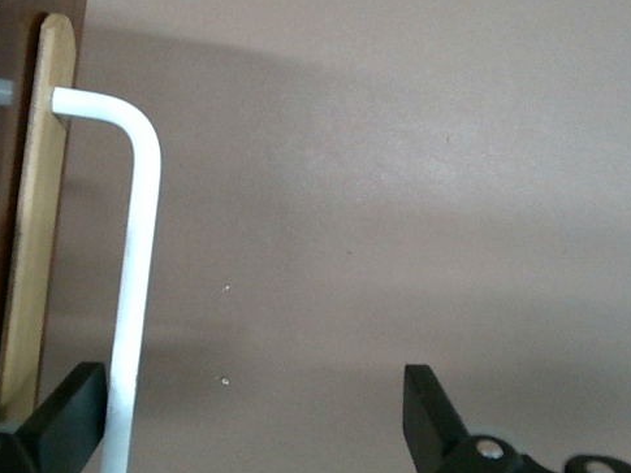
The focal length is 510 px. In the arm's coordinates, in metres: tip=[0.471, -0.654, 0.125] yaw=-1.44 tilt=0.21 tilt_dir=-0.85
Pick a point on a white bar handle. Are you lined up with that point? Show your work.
White bar handle: at (70, 103)
Spot straight below the gripper: (231, 313)
Error right in the picture ≈ -0.051 m
Error up in the picture ≈ 0.088 m
Picture right, in the arm's axes = (cos(yaw), sin(yaw)) = (cos(-1.44), sin(-1.44)) = (0.130, -0.991)
Picture up, in the arm's axes = (-sin(yaw), cos(yaw)) = (0.991, 0.130)
Move = error right × picture right + error up × picture up = -0.051 × (0.130, -0.991) + 0.088 × (0.991, 0.130) = (0.081, 0.062) m
Goal = tip + move = (0.471, -0.654) + (0.081, 0.062) = (0.552, -0.592) m
Distance to move = √(0.081² + 0.062²) = 0.102 m
Lined up (within 0.02 m)? 0.102 ≥ 0.02, so no
